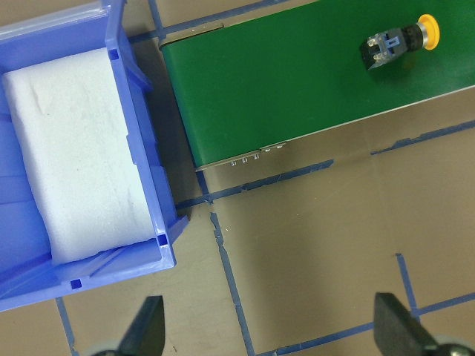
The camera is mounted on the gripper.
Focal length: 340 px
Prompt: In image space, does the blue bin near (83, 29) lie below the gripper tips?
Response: No.

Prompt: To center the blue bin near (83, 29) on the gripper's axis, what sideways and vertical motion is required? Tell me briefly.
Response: 19.9 cm to the left and 20.9 cm up.

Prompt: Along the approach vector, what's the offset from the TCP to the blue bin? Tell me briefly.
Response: Around 27.2 cm to go.

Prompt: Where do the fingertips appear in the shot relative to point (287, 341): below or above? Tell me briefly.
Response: The fingertips appear above point (287, 341) in the shot.

